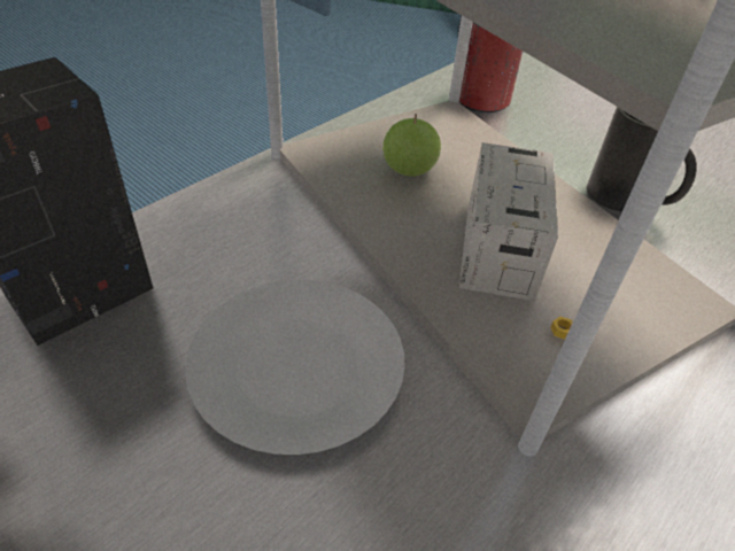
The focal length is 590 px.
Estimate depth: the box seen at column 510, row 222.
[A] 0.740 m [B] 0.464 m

[B]

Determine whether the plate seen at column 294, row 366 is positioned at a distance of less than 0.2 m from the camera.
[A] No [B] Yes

[A]

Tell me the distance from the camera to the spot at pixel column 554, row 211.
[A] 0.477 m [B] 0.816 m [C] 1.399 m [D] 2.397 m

[A]

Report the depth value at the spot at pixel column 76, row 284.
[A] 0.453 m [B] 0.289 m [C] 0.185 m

[A]

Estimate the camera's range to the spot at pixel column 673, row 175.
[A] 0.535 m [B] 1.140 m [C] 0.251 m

[C]

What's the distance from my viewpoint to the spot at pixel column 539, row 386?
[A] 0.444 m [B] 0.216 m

[A]

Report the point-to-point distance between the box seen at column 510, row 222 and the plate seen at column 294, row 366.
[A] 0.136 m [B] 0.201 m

[B]

